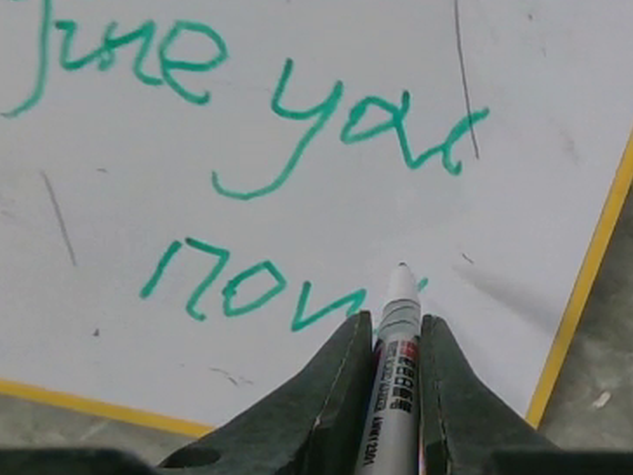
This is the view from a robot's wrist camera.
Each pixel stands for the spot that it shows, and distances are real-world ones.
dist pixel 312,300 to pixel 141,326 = 0.062 meters
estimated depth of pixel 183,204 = 0.237 meters
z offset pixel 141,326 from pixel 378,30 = 0.043 meters
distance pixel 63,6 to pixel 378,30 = 0.096 meters
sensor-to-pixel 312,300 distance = 0.241 meters
